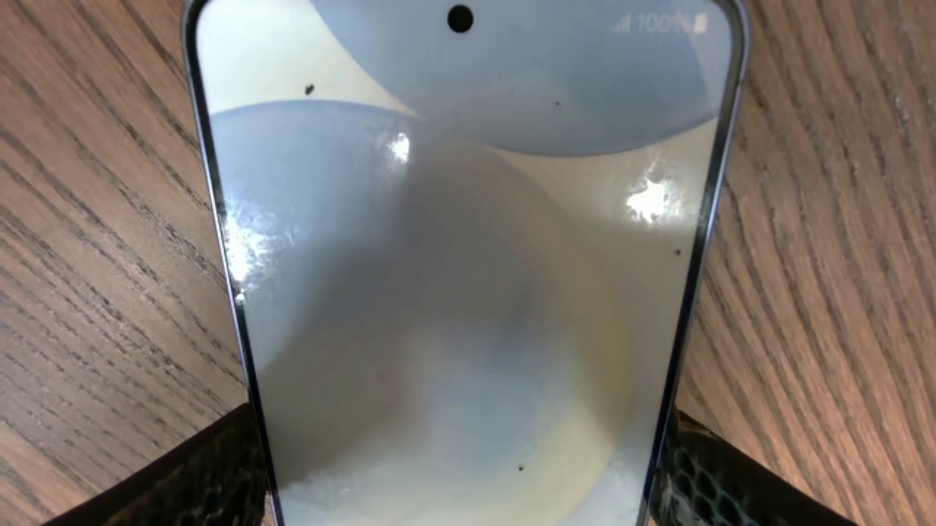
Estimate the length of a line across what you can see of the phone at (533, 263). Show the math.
Actual size ≈ 7.1 cm
Edges: (224, 263), (701, 263)
Apparent size = 701 - 224 = 477 px
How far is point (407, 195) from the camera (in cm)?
6.7
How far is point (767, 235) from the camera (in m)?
0.082
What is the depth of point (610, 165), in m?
0.064
